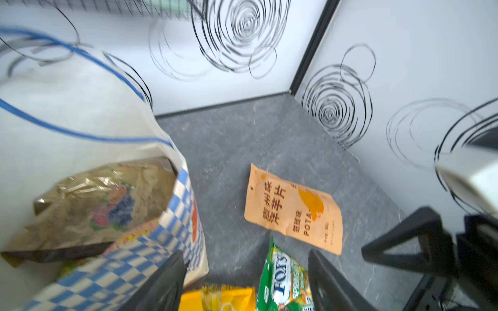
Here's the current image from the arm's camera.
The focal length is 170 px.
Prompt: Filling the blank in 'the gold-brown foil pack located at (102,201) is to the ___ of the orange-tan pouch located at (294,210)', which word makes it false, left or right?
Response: Right.

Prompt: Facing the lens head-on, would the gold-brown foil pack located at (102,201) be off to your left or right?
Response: Right.

